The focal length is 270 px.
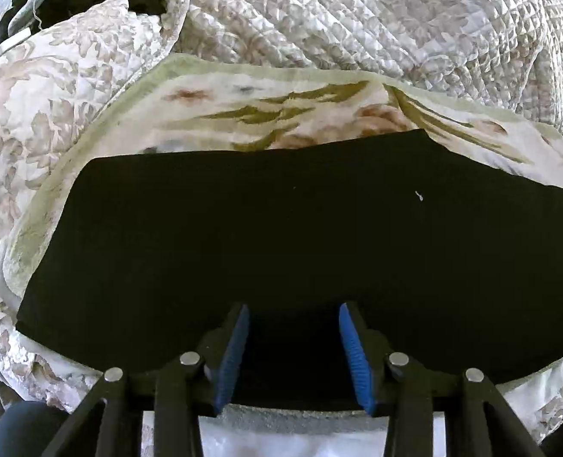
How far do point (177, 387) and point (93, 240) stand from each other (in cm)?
13.4

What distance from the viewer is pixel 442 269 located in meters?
0.141

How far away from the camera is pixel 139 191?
0.170 m

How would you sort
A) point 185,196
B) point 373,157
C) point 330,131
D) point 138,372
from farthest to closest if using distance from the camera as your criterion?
point 330,131
point 373,157
point 185,196
point 138,372

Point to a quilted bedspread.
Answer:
(381, 7)

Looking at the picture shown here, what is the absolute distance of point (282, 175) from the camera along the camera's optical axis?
18.4 cm

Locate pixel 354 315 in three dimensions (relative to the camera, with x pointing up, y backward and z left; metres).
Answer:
(-0.036, -0.102, -0.030)

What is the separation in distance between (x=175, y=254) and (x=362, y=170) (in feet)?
0.478

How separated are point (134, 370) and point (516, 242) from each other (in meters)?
0.279

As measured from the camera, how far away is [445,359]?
0.108 metres

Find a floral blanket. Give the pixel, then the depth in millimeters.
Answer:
(296,103), 303 millimeters

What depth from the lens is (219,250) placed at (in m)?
0.145

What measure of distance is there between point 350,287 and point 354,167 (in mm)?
100

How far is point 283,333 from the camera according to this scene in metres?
0.120

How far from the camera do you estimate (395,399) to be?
2.30 inches

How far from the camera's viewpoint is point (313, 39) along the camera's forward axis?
39.1cm

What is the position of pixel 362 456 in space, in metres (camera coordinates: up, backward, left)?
(-0.115, -0.091, -0.040)

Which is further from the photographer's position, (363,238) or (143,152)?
(143,152)
